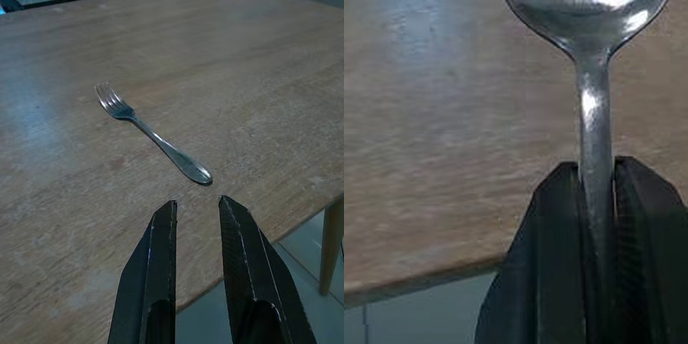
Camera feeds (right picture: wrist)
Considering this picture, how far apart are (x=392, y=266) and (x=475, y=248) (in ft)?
0.09

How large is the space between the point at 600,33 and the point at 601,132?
2.3 cm

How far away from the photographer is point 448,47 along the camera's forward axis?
0.974 feet

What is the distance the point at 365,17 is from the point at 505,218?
169 mm

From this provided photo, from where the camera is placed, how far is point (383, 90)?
0.917 ft

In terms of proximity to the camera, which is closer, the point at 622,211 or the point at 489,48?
the point at 622,211

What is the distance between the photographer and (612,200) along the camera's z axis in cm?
9.7

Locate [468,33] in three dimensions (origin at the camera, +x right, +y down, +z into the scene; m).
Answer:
(-0.024, -0.070, 0.303)

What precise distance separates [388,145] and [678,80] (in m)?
0.13

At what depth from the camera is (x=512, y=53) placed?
286mm

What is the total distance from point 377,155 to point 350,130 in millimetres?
23

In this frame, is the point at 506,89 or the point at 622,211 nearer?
the point at 622,211

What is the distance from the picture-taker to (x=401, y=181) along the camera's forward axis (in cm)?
23.6

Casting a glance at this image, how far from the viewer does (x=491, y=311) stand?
0.08m

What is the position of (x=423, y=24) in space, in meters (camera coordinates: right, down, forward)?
(-0.049, -0.077, 0.313)

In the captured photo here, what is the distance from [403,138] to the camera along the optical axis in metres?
0.25

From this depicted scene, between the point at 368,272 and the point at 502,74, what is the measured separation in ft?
0.37

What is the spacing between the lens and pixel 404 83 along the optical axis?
0.28 metres

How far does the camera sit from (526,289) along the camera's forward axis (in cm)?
7.8

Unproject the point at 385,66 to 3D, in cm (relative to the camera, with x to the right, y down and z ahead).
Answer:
(-6.3, -5.1, 29.2)
